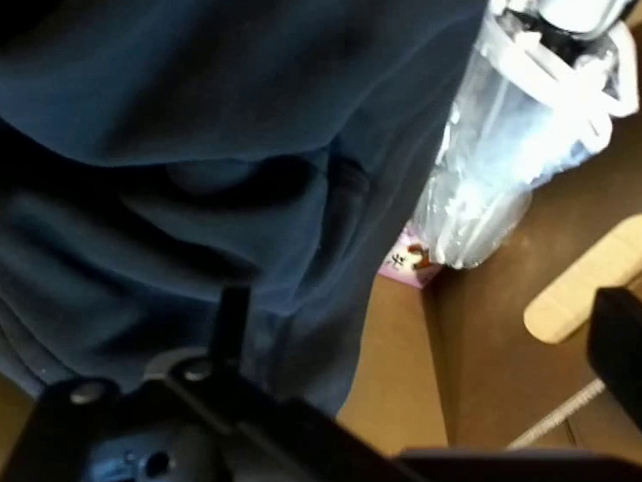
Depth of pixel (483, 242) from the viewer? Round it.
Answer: about 0.47 meters
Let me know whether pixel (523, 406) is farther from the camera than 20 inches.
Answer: no
